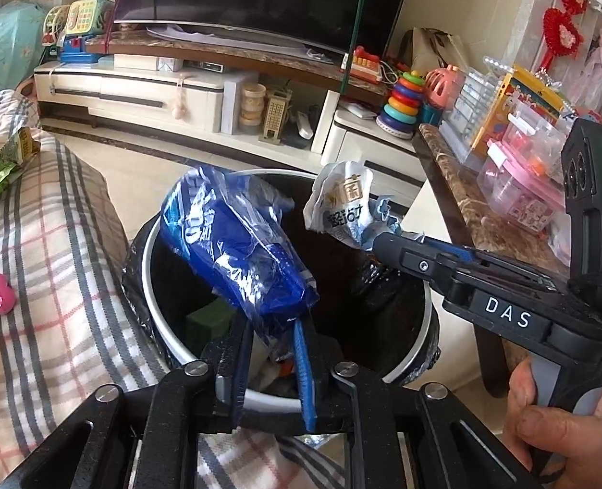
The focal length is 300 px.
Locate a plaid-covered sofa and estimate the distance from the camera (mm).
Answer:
(43, 307), 140 mm

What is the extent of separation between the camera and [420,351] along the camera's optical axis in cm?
16.7

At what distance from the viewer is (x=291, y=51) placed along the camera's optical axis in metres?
0.946

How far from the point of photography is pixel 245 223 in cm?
11.9

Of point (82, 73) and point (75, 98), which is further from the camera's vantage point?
point (75, 98)

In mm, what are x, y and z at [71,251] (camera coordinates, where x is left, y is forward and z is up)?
(166, 169, -6)

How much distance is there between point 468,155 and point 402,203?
549mm

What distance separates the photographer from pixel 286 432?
138mm

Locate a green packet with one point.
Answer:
(5, 163)

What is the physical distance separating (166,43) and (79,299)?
3.685 ft

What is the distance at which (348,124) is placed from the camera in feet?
3.140

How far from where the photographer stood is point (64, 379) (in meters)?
0.120

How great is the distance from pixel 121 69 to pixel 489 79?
129.7 cm

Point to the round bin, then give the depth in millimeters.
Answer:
(153, 307), 144 millimeters

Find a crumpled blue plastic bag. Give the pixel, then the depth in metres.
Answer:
[235,254], 0.113 metres

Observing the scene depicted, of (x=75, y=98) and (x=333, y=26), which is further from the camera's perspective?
(x=75, y=98)

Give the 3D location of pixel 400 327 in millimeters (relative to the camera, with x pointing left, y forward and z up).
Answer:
(-78, 214, -64)

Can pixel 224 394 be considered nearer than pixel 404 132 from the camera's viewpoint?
Yes

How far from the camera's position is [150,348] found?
0.146 m

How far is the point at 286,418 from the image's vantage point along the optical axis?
5.20 inches

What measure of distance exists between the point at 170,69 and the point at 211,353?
1223mm
